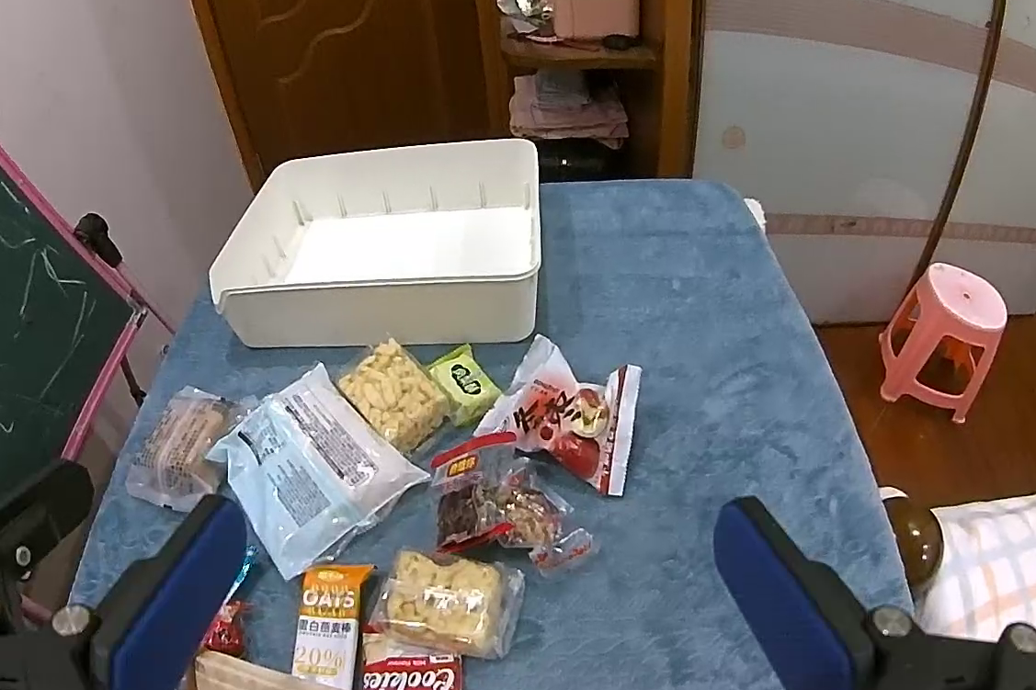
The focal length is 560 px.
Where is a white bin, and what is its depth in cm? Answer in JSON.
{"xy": [409, 244], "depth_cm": 63.1}
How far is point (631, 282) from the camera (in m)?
0.55
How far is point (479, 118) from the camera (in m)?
1.65
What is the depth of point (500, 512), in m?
0.35
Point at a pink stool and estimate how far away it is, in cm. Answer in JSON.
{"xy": [950, 302], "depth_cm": 95.6}
